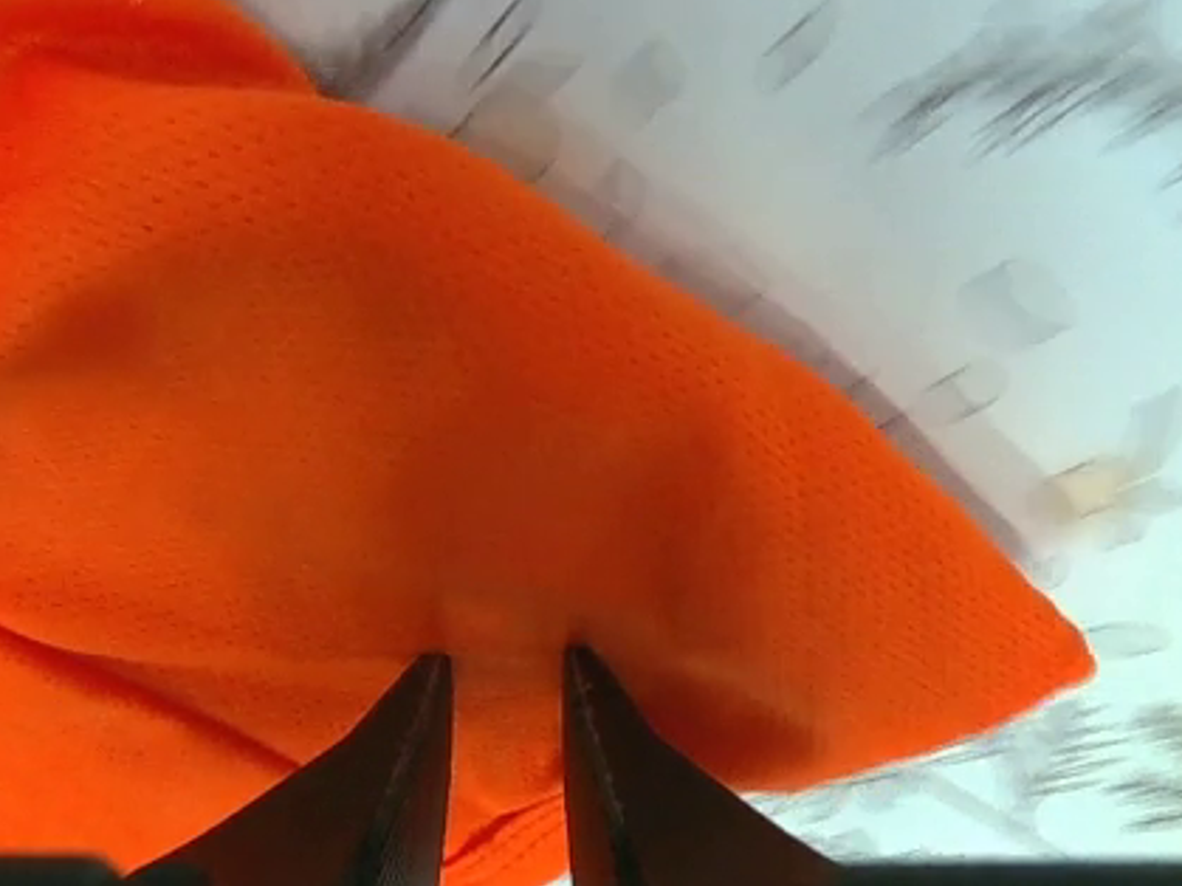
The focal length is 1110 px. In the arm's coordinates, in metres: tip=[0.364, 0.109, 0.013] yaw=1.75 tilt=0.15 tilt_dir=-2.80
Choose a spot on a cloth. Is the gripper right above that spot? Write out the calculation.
Cloth: at (97, 390)
Where the gripper would land: (504, 674)
Gap right in the picture ~ -0.041 m
Gap up in the picture ~ 0.048 m
Picture right, in the arm's axes = (cos(yaw), sin(yaw)) = (cos(1.75), sin(1.75)) = (-0.178, 0.984)
Picture up, in the arm's axes = (-sin(yaw), cos(yaw)) = (-0.984, -0.178)
Move = gap right * picture right + gap up * picture up = -0.041 * (-0.178, 0.984) + 0.048 * (-0.984, -0.178) = (-0.040, -0.049) m
Target = tip + move = (0.364, 0.109) + (-0.040, -0.049) = (0.324, 0.060) m
Length of the move = sqrt((-0.040)**2 + (-0.049)**2) = 0.063 m
Lined up (within 0.02 m)? 0.063 >= 0.02, so no
